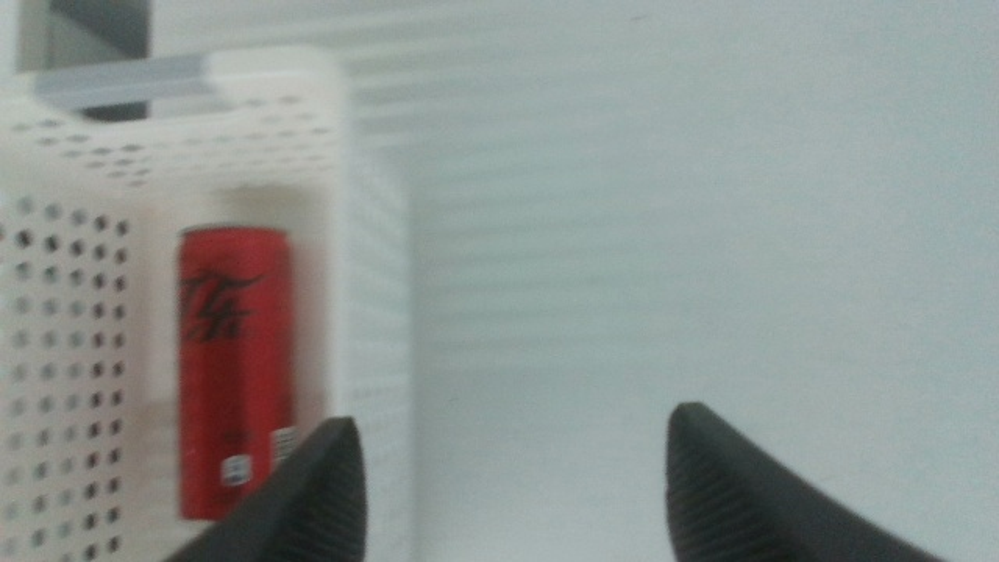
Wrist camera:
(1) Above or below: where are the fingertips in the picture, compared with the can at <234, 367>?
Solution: below
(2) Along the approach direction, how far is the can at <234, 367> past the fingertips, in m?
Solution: about 0.205 metres
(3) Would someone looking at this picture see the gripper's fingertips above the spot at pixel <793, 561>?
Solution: yes
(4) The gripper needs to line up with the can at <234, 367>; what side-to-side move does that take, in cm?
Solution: left: 13.0 centimetres
